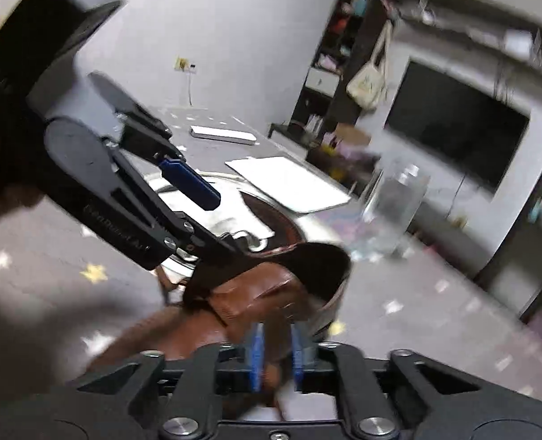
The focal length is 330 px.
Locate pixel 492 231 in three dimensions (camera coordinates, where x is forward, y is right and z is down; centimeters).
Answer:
(191.8, 151.6, 4.9)

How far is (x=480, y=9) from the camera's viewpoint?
156.4 cm

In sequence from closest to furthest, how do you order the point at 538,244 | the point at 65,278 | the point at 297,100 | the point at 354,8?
1. the point at 65,278
2. the point at 538,244
3. the point at 354,8
4. the point at 297,100

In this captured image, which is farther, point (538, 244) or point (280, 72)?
point (280, 72)

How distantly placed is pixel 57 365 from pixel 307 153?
2.416 metres

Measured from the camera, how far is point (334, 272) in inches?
11.68

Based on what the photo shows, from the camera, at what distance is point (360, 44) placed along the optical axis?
2.240 meters

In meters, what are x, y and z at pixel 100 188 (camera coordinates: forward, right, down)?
(0.128, -0.073, -0.015)

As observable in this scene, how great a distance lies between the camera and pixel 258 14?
80.19 inches

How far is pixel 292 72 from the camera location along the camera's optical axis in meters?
2.519

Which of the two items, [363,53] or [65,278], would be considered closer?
[65,278]

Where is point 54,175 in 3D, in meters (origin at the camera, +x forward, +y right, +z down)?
(0.114, -0.088, -0.020)

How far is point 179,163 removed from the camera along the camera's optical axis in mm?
223

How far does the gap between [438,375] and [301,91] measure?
2.860 meters

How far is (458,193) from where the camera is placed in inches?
82.68

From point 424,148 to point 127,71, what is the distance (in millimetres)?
2104

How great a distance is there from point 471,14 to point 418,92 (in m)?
0.781

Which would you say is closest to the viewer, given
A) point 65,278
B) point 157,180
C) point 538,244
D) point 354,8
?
point 65,278

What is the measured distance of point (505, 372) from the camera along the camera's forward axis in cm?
32.8

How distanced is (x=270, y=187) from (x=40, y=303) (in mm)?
421

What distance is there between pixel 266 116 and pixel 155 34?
3.827 feet

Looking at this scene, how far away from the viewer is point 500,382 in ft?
1.015

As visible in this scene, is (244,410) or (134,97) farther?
(134,97)
